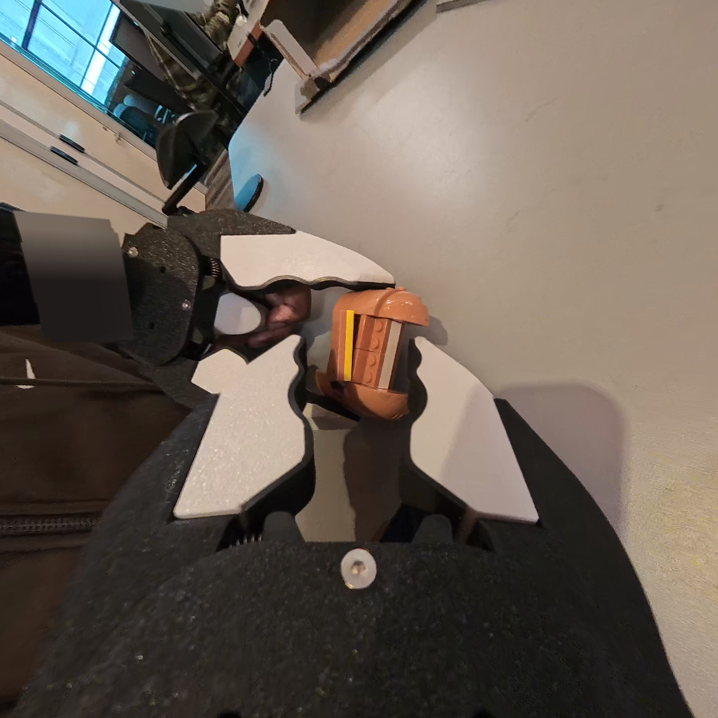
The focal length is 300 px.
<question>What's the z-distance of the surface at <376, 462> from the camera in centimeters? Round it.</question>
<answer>18 cm.</answer>
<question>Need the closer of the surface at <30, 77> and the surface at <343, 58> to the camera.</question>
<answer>The surface at <343, 58>.</answer>
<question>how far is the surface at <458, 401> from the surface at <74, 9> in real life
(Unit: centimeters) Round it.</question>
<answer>618 cm.</answer>
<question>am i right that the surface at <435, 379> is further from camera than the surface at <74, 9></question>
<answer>No.</answer>
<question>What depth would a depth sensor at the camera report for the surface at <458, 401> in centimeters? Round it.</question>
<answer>9 cm.</answer>
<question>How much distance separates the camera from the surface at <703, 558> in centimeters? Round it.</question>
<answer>9 cm.</answer>
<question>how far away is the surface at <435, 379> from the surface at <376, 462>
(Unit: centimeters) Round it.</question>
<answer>10 cm.</answer>
